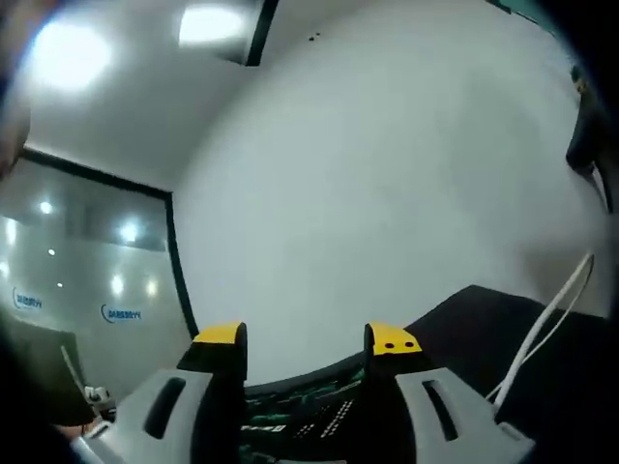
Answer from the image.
Q1. Pick the nearer of the spot at (x=387, y=297) and the spot at (x=205, y=182).
A1. spot at (x=387, y=297)

Q2. Pick the nearer of the spot at (x=249, y=96) and the spot at (x=377, y=230).
A2. spot at (x=377, y=230)

Q3. Pick the nearer of the spot at (x=454, y=145) and the spot at (x=247, y=321).
A3. spot at (x=454, y=145)

Q4. Estimate how far from the lens the spot at (x=156, y=222) is. (Unit: cm)
A4. 122.1

Q5. Work out how far the spot at (x=454, y=145) is from the spot at (x=387, y=297). (Unit: cm)
A5. 52.0

Q6. Report the point-to-point distance between the spot at (x=247, y=321) and the spot at (x=377, y=230). (Unit: cm)
A6. 64.2

